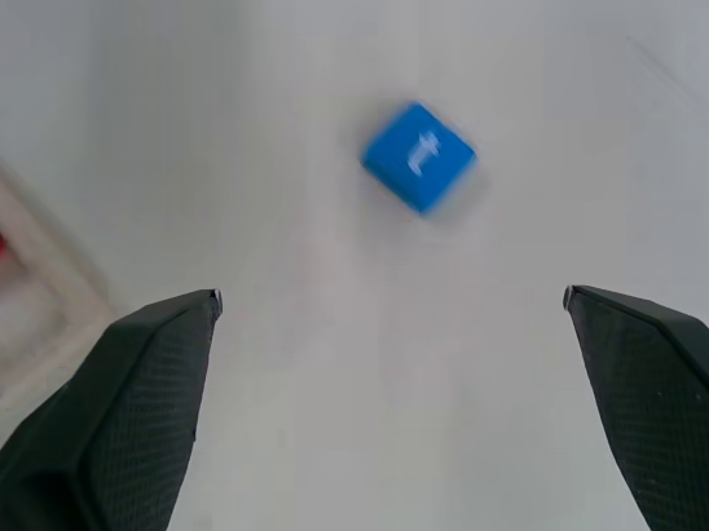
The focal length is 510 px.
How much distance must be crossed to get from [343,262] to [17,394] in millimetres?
103

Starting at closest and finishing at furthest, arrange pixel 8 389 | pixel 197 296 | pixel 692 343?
pixel 692 343
pixel 197 296
pixel 8 389

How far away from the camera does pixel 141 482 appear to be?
6.8 cm

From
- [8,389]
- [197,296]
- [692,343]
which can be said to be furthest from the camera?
[8,389]

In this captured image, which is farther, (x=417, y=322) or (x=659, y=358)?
(x=417, y=322)

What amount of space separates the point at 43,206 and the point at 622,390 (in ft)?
0.546

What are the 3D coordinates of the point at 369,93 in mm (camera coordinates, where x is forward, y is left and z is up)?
(195, -6, 66)

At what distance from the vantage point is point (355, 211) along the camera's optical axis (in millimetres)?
180

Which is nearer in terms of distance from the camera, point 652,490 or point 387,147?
point 652,490

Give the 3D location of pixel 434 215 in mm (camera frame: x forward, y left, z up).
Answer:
(182, -29, 18)

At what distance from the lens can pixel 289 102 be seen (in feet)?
0.629

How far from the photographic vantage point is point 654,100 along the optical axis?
8.32 inches

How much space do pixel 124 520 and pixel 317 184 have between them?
13.4cm

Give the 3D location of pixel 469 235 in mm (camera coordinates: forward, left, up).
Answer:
(181, -41, 11)

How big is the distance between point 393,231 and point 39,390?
119mm

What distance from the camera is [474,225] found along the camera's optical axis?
0.182 meters

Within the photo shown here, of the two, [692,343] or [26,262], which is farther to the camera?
[26,262]

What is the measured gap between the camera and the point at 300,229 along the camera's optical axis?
17.5 cm

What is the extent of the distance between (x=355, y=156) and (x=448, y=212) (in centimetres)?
3.9

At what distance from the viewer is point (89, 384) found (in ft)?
0.210

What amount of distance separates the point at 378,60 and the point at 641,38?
0.123m

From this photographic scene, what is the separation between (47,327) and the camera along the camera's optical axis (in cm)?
15.2

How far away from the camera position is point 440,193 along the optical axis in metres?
0.176
